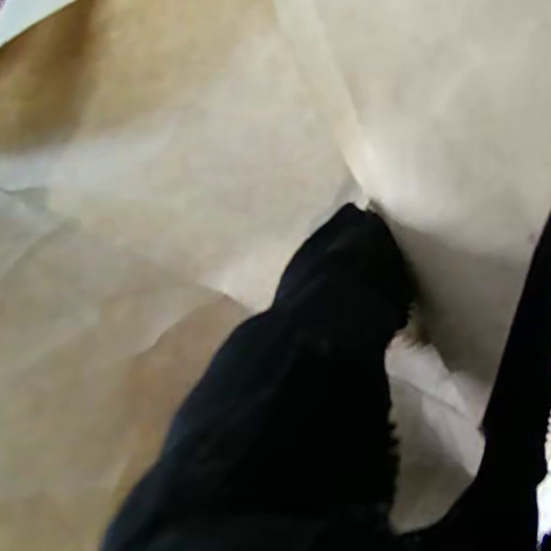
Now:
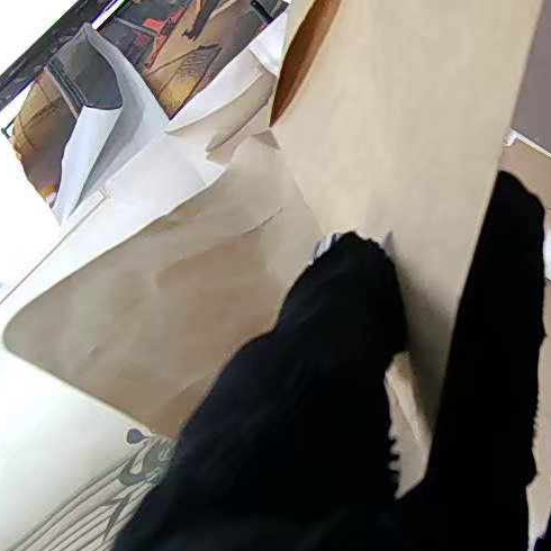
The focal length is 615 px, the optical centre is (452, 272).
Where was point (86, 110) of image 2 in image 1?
out of view
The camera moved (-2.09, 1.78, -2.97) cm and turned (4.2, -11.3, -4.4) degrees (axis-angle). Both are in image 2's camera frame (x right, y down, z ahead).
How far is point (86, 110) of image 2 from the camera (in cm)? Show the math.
Same point in image 1: out of view, so can't triangulate
Depth by eye: about 252.9 cm
